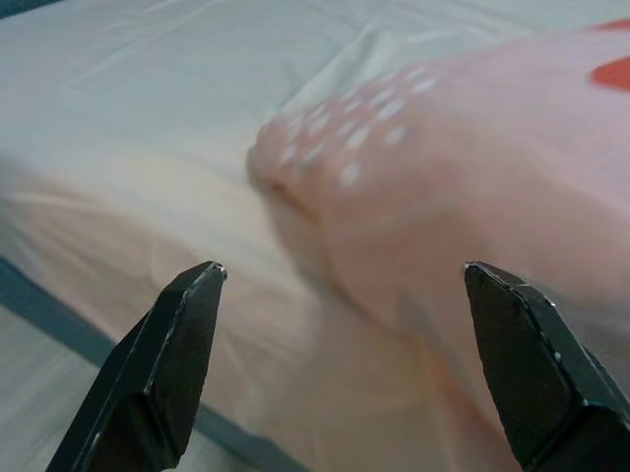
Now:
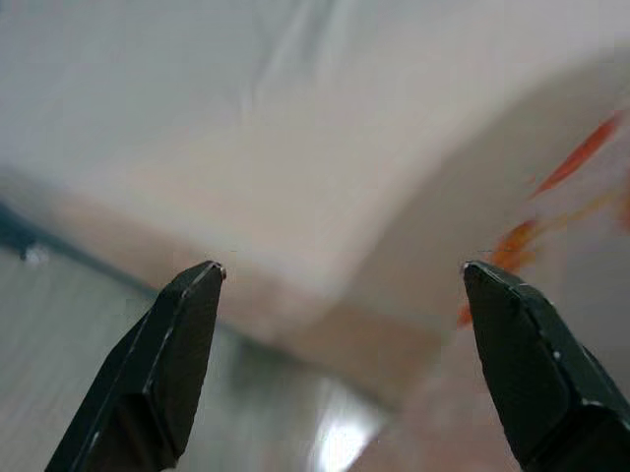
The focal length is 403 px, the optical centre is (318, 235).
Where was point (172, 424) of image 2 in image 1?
on the gripper
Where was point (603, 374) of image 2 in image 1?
on the gripper
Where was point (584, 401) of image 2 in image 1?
on the gripper
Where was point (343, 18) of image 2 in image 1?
[372, 69]
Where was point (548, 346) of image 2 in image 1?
on the gripper
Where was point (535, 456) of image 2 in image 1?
on the gripper
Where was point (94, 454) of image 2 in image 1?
on the gripper
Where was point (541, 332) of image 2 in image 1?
on the gripper
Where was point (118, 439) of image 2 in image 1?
on the gripper
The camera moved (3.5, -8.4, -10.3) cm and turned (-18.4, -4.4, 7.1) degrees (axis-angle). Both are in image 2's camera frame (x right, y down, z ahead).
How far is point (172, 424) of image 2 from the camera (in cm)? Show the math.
In image 1: it moves with the camera, so can't triangulate
Depth by eye ≈ 7.6 cm
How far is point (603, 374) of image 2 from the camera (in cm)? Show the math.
In image 1: it moves with the camera, so can't triangulate
Depth by eye ≈ 7.1 cm
